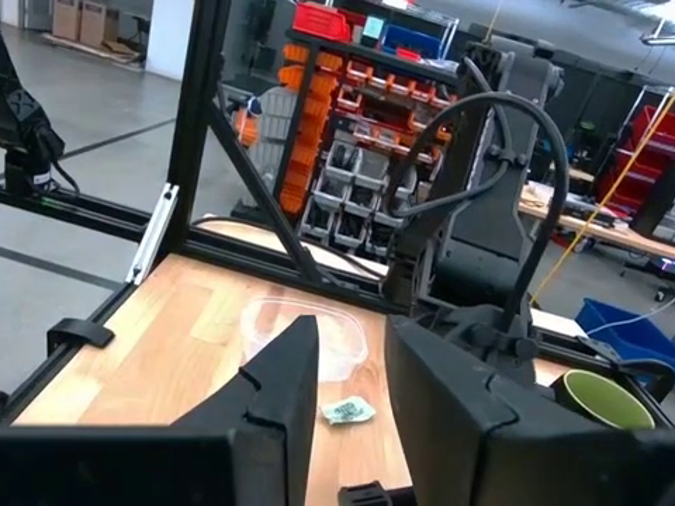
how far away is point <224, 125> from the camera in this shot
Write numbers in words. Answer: two feet
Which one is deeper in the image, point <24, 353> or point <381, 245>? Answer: point <381, 245>
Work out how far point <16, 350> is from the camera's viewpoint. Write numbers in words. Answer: five feet
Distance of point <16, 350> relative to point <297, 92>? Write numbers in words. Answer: six feet
